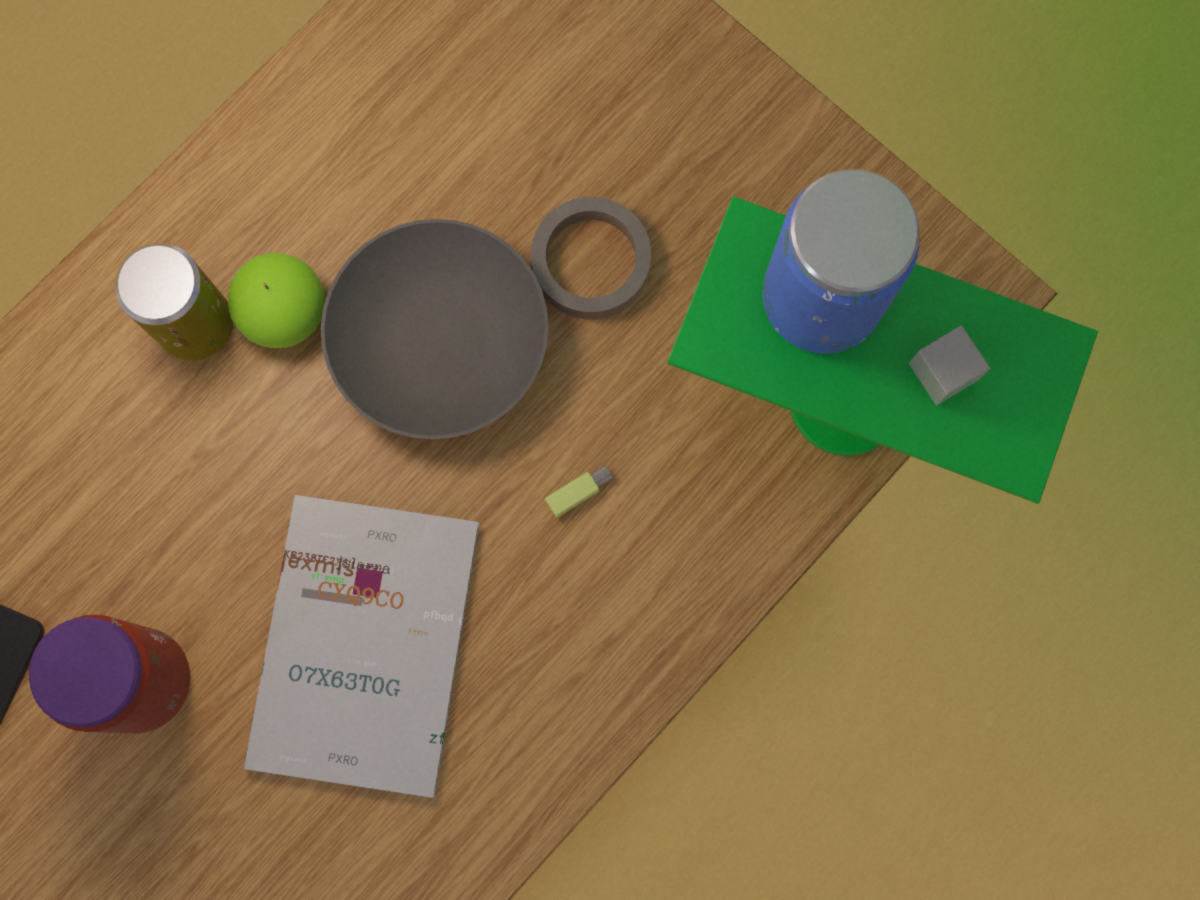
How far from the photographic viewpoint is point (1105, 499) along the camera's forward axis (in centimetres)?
209.4

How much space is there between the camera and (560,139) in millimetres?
1375

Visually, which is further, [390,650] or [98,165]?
[98,165]

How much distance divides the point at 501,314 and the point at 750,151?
0.851ft

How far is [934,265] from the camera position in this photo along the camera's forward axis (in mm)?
1354

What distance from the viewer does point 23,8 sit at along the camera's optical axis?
7.290ft

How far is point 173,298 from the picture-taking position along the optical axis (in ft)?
4.01

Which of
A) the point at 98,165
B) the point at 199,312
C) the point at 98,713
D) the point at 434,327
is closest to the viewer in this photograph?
the point at 98,713

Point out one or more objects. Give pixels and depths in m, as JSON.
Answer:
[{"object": "plug", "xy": [577, 491], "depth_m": 1.304}, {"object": "block", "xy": [949, 365], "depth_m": 1.112}]

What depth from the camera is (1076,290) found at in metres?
2.15

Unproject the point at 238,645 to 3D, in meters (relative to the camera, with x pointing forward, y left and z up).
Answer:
(1.294, 0.294, -0.159)

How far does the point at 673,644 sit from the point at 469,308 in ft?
1.08

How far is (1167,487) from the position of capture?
6.878ft

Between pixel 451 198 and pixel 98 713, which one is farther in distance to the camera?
pixel 451 198

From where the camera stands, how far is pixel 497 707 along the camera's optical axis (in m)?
1.28

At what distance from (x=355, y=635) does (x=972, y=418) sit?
1.693 feet

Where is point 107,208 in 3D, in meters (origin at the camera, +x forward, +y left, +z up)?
(2.167, 0.671, 0.329)

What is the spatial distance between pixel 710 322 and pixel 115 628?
1.592 feet
